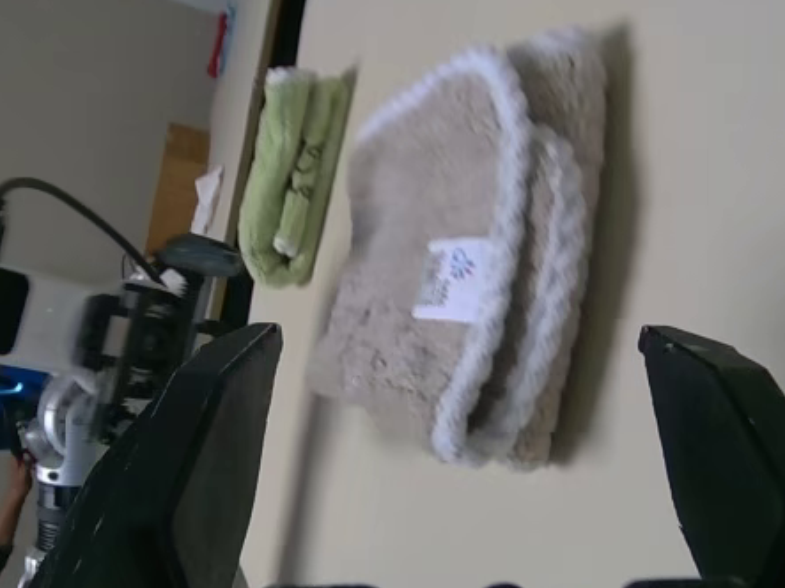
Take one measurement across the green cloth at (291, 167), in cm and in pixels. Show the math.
Physical size ≈ 16.5 cm
Edges: (268, 283), (311, 75)
Apparent size = √((311 − 268)² + (283 − 75)²) = 212 px
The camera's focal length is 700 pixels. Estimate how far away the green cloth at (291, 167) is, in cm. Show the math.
Depth = focal length × physical size ÷ apparent size = 700 × 16.5 ÷ 212 = 54.5 cm
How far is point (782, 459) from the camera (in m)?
0.080
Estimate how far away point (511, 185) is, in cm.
20.6
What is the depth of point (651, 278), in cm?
18.1
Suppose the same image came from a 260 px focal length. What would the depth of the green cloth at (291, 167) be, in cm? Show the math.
Depth = focal length × physical size ÷ apparent size = 260 × 16.5 ÷ 212 = 20.2 cm
